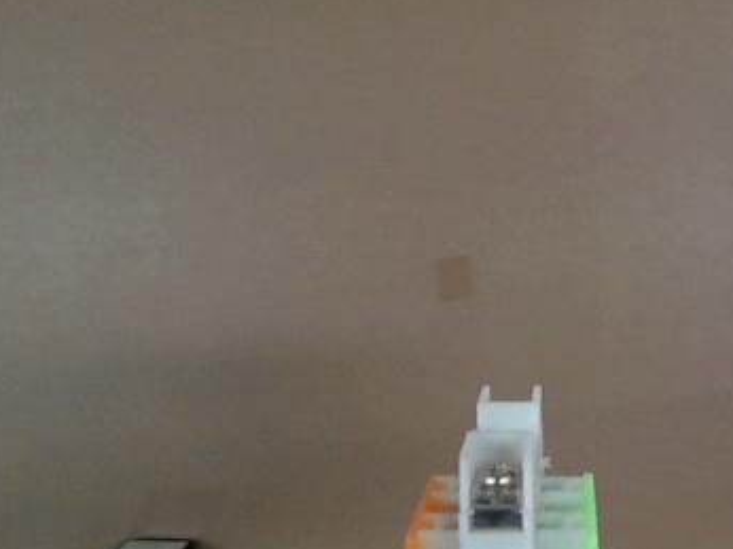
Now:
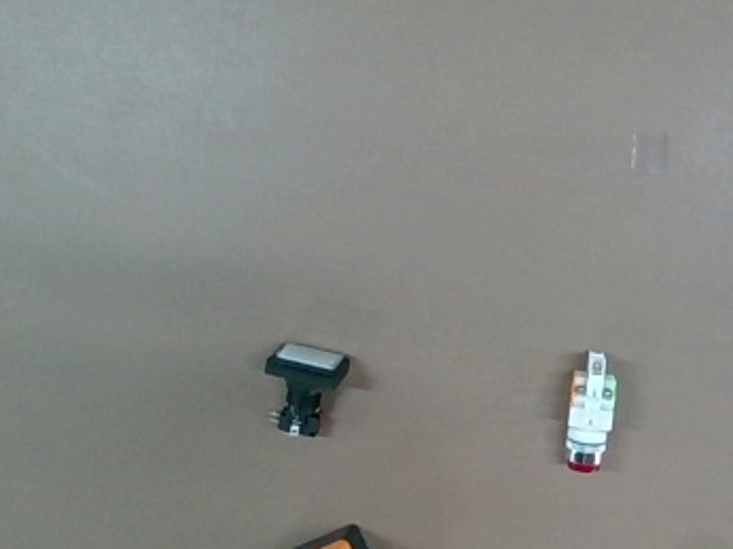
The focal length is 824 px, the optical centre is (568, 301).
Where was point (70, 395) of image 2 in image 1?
out of view
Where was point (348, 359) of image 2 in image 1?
[193, 544]
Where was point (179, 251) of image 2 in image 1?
[0, 470]
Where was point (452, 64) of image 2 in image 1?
[237, 232]
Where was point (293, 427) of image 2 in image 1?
out of view
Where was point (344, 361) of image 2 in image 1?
[187, 548]
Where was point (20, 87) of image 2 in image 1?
out of view
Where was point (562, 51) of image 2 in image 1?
[344, 197]
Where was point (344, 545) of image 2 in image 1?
out of view
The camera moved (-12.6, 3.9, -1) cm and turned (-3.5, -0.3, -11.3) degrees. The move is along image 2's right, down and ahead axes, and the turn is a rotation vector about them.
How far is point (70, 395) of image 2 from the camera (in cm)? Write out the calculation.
Match in image 1: out of view, so can't triangulate
Depth ≈ 59.0 cm
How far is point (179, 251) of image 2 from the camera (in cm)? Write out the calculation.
Match in image 1: (0, 470)
Lens distortion: small
Without the rotation = (0, 470) rotated by (3.5, 0.3, 11.3) degrees = (-7, 305)
Shift in x = -7 − 179 = -186 px
Pixels from centre = -7 − 568 = -575 px
Depth = (focal length × move right − pixels from centre × move ahead) ÷ shift = (824 × (-12.6) − (-575) × (-1)) ÷ (-186) = (-10382.4 − 575) ÷ (-186) = -10957.4 ÷ (-186) = 58.9 cm
